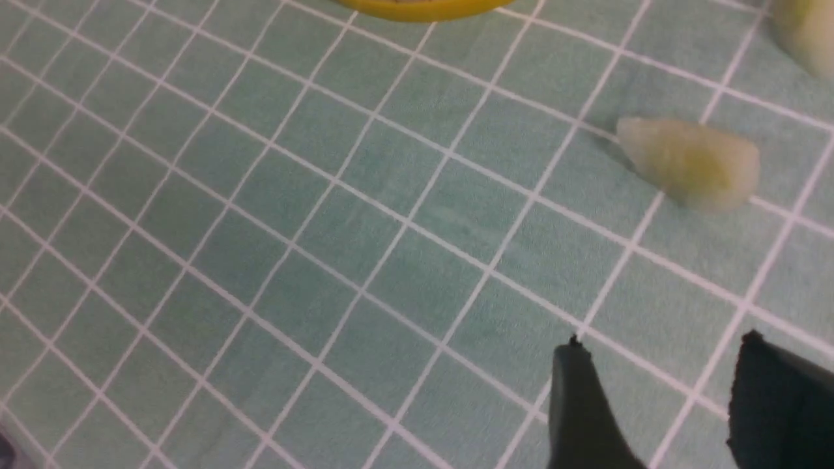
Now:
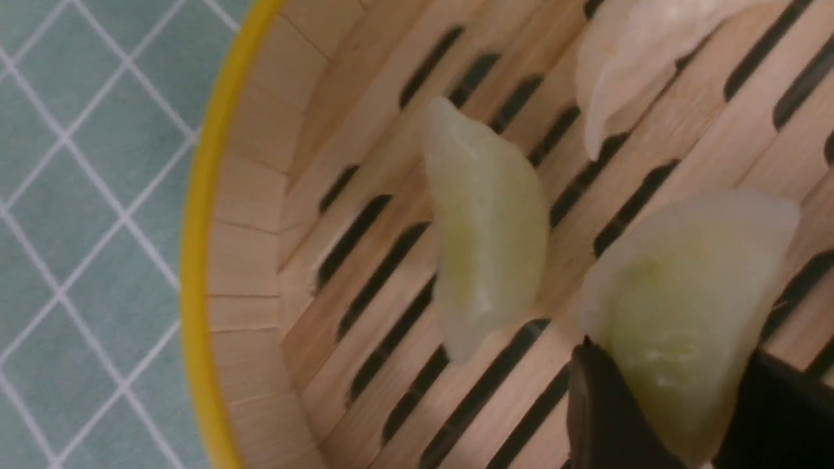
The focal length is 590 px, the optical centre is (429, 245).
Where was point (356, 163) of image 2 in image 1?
out of view
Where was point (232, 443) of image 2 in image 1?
out of view
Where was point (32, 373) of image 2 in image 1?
[131, 51]
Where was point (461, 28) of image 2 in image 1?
out of view
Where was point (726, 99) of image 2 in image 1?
out of view
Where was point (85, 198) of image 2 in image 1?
out of view
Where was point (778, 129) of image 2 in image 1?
out of view
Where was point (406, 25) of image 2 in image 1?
out of view
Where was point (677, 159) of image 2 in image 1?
out of view
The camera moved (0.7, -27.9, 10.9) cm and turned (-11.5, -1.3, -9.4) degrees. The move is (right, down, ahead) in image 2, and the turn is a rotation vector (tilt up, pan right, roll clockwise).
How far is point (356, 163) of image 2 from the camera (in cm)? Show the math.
Match in image 1: out of view, so can't triangulate
Depth ≈ 17.8 cm
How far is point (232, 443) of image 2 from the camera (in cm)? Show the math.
Match in image 1: out of view, so can't triangulate
Depth ≈ 13.7 cm
